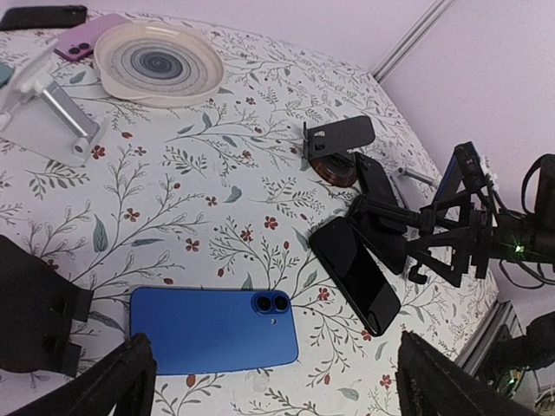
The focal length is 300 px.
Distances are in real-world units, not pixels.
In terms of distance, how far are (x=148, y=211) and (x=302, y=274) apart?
0.167 m

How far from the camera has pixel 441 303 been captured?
0.398 meters

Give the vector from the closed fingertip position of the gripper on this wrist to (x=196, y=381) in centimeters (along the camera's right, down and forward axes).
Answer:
(-6.2, 8.9, 10.6)

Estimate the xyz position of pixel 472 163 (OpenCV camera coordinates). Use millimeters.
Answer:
(209, -43, 264)

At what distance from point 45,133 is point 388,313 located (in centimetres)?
43.1

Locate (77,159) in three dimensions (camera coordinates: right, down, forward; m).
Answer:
(-0.191, -0.043, 0.241)

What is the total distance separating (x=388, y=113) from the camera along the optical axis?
672 millimetres

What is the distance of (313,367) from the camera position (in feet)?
0.828

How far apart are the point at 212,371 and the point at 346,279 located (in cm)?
17.9

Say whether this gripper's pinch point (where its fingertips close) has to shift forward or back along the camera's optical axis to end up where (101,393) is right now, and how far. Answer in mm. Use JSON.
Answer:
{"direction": "back", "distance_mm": 35}

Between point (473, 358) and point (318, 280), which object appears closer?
point (318, 280)

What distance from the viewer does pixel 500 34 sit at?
1.622 ft

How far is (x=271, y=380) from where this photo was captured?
228mm

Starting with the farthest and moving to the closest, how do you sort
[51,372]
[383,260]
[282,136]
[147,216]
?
[282,136]
[383,260]
[147,216]
[51,372]

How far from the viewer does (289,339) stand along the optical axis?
0.823 feet

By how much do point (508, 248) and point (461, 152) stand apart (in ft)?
0.399

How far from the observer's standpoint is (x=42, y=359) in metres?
0.134

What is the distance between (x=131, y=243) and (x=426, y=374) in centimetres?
23.5

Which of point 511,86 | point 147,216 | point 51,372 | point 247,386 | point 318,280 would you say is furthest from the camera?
point 511,86

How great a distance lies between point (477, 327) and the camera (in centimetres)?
42.2

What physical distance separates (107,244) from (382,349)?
12.20 inches

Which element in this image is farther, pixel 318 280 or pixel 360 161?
pixel 360 161

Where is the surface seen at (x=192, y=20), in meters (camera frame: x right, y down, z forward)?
(-0.157, -0.350, 0.475)

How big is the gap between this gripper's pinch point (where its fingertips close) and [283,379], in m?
0.174

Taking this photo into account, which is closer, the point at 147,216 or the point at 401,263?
the point at 147,216

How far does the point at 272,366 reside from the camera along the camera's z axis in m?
0.231

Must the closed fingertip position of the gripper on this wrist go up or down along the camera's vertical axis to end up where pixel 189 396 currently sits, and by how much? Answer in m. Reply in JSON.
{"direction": "down", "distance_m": 0.098}
